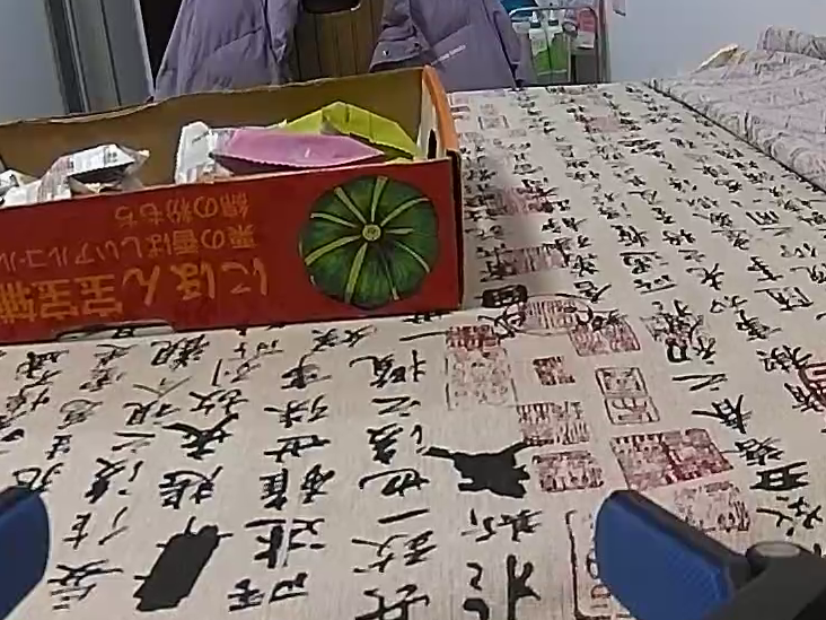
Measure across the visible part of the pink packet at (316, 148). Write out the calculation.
Actual span: about 7.0 cm
Opposite edges: (216, 148), (377, 148)
Apparent span = 377 - 216 = 161 px
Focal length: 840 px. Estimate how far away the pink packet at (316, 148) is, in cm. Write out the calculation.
Distance from the camera = focal length * actual span / apparent span = 840 * 7.0 / 161 = 36.5 cm
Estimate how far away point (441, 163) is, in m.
0.334
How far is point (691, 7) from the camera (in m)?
1.414
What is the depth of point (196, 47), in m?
1.302
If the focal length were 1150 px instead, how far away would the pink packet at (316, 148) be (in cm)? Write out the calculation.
Distance from the camera = focal length * actual span / apparent span = 1150 * 7.0 / 161 = 50.0 cm
